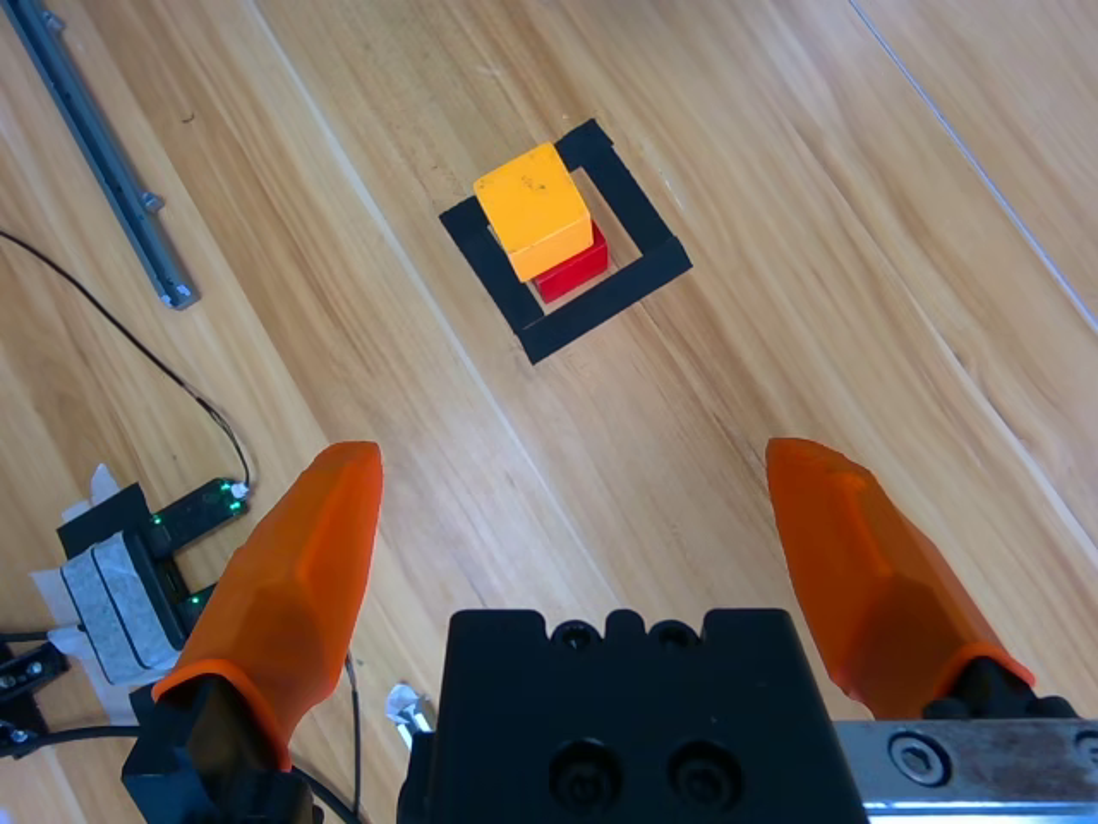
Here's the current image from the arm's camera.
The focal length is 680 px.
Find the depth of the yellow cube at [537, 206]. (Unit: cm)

The yellow cube at [537, 206] sits about 29.2cm away.

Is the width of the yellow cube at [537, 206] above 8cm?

nope

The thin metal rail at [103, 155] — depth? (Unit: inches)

15.1in, roughly.

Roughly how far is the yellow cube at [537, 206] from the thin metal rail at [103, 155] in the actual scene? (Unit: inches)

Around 10.9in, point to point.

